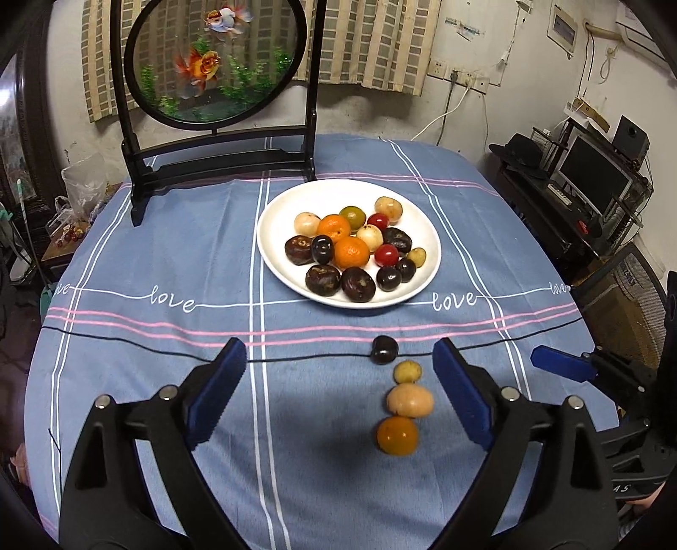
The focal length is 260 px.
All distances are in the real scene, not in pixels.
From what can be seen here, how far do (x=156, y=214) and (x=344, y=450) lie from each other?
463mm

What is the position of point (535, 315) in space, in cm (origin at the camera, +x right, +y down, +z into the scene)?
(30.3, 7.2, 31.0)

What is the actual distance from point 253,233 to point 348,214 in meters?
0.14

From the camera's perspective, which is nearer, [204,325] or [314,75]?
[204,325]

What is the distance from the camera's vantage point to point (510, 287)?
0.34m

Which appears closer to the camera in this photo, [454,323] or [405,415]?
[405,415]

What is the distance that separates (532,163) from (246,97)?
4.014ft

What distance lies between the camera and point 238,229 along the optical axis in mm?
372

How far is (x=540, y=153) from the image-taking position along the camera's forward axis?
86.6 cm

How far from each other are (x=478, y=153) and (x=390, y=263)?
4.067 feet

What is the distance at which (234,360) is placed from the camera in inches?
4.00

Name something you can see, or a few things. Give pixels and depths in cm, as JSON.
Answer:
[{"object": "white plate", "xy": [275, 220], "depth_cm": 36.8}]

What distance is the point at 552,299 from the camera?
331mm

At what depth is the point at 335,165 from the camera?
512 mm

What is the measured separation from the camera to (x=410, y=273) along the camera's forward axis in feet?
1.05

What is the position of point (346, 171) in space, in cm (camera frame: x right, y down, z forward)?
(1.7, -19.3, 49.7)

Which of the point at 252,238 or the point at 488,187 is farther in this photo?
the point at 488,187

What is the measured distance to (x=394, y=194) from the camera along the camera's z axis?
0.42 metres
